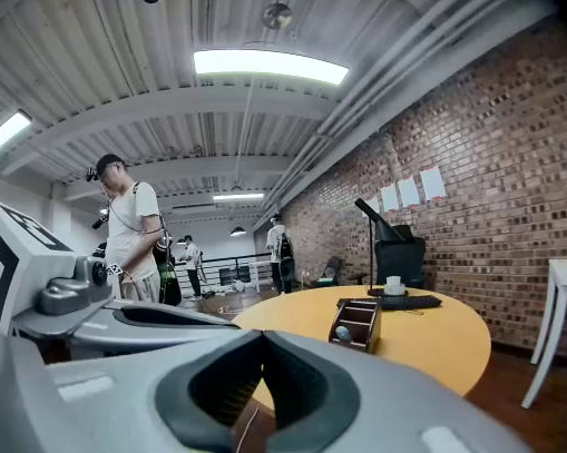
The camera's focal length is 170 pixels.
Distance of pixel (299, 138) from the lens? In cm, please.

302.6 centimetres.

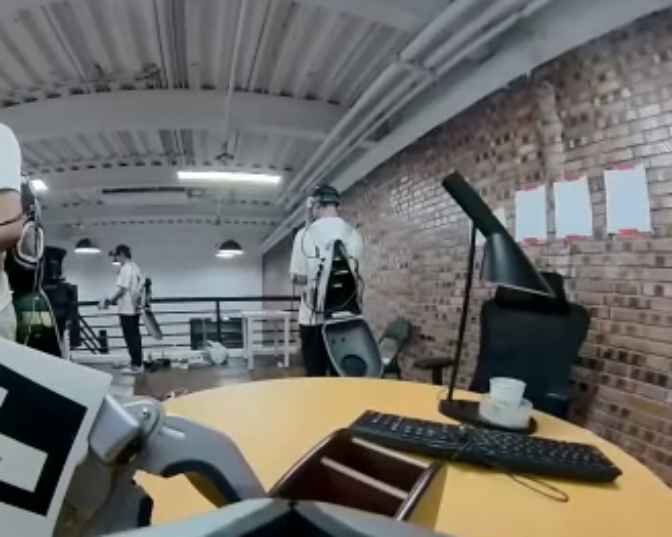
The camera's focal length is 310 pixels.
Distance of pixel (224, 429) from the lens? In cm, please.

50.3 centimetres.

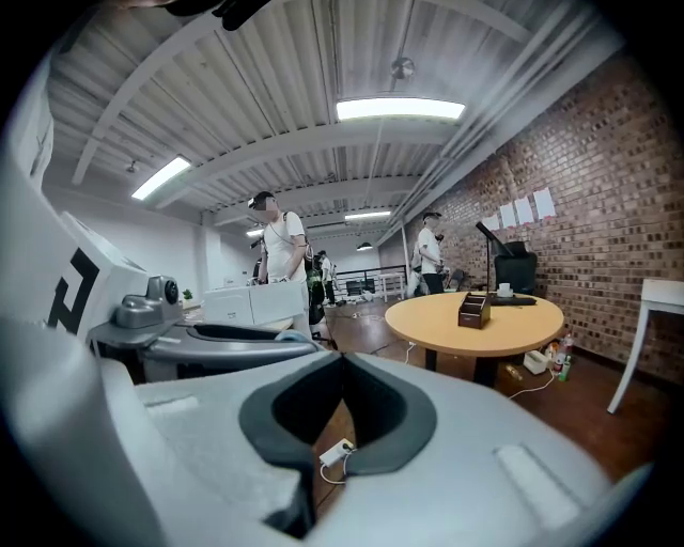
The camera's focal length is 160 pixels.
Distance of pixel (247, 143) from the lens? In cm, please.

176.3 centimetres.

